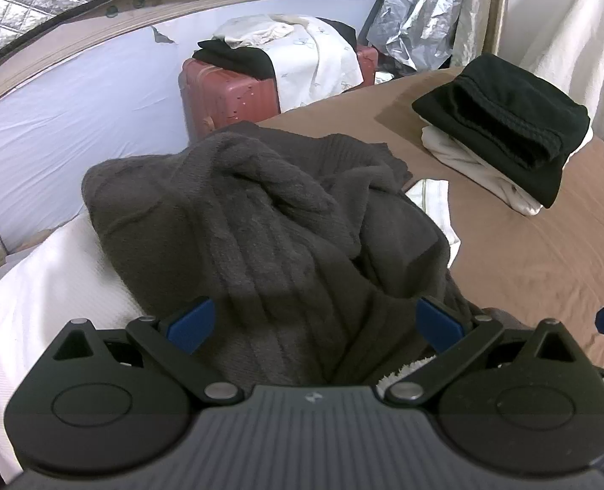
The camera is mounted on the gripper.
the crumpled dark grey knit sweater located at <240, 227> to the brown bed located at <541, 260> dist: 42.3 cm
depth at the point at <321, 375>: 23.7 cm
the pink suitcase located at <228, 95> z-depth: 59.6 cm
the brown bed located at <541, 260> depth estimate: 36.9 cm
